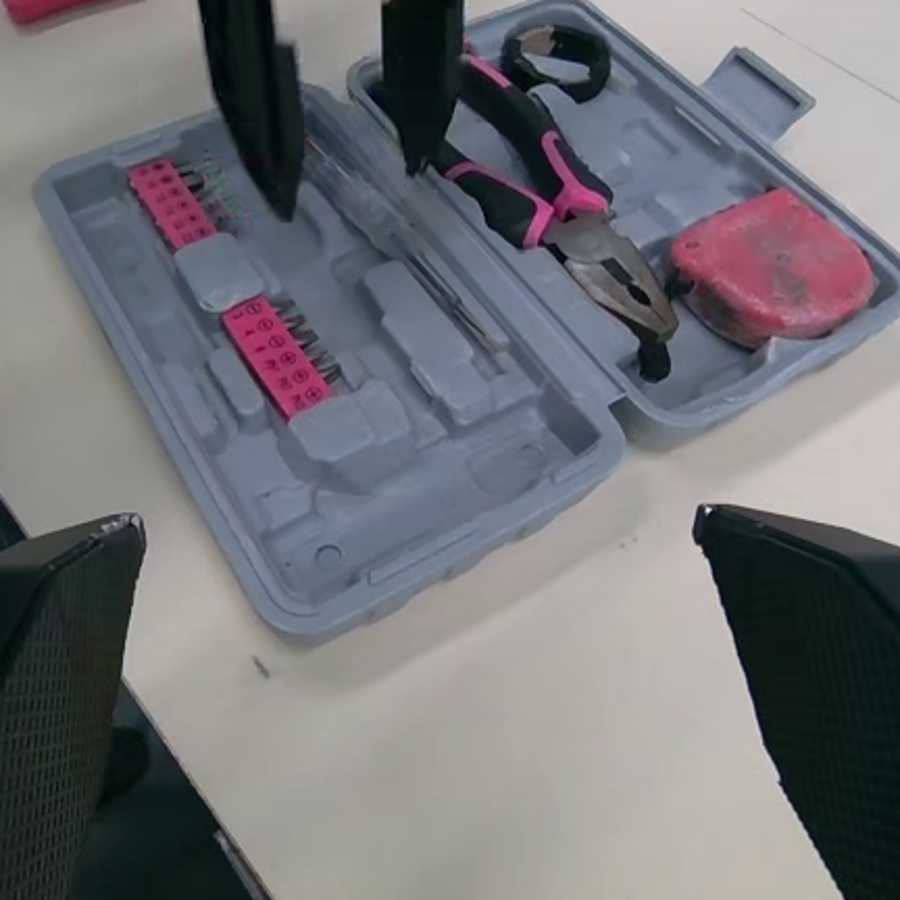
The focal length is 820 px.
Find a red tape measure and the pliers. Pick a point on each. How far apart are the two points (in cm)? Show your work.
Red tape measure: pixel (765, 263), depth ≈ 27.6 cm
Pliers: pixel (546, 176), depth ≈ 30.4 cm
Difference across the image ≈ 7.8 cm
Depth difference = 30.4 - 27.6 = 2.8 cm
Total distance = √(difference across the image² + depth difference²) = √(7.8² + 2.8²) = 8.3 cm
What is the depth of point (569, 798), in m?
0.213
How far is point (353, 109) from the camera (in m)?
0.324
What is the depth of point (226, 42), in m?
0.218
